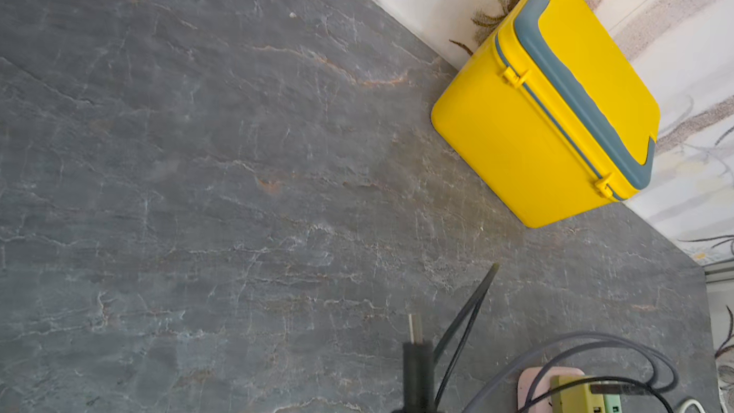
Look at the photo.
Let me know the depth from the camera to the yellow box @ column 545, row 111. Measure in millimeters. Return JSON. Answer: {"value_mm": 338}
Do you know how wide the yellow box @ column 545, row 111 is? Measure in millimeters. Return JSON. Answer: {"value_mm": 207}
